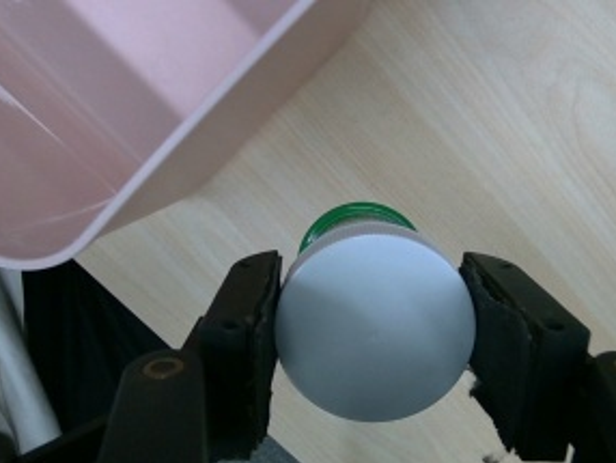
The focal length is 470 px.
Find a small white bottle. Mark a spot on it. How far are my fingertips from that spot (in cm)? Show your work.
Where the fingertips would meet: at (365, 285), depth ≈ 11.2 cm
Small white bottle: at (375, 317), depth ≈ 8.5 cm
Forward = object depth − fingertip depth = 8.5 − 11.2 = -2.7 cm
Right of the fingertips ≈ 0.0 cm
Down from the fingertips ≈ 0.4 cm
Total distance = √(forward² + right² + down²) = √((-2.7)² + 0.0² + 0.4²) = 2.7 cm
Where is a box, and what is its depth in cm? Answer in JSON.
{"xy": [65, 110], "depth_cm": 23.7}
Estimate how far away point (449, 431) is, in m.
0.279
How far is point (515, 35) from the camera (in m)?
0.229
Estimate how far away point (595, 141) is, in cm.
24.1
